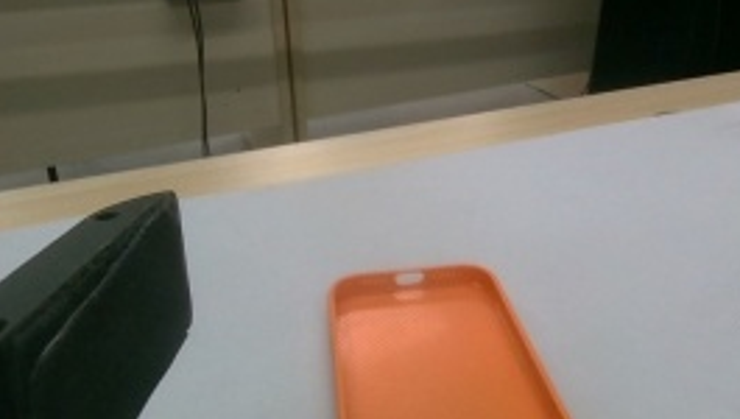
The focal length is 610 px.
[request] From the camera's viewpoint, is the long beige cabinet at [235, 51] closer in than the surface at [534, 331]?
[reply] no
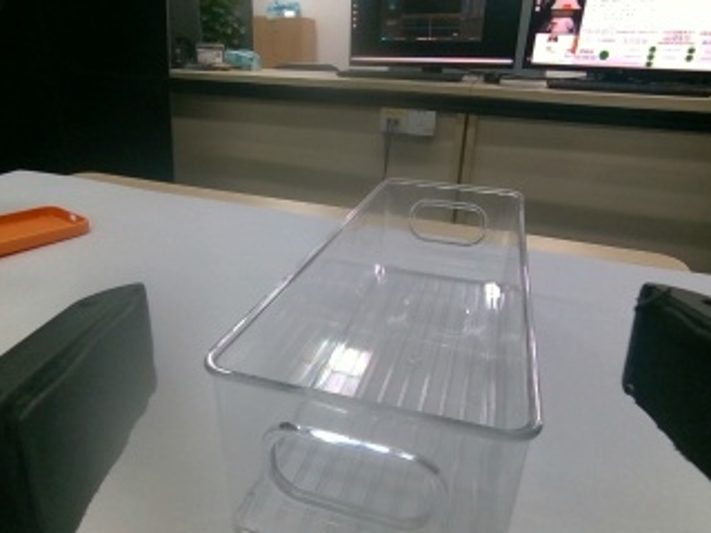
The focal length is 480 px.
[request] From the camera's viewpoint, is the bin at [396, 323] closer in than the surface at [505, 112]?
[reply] yes
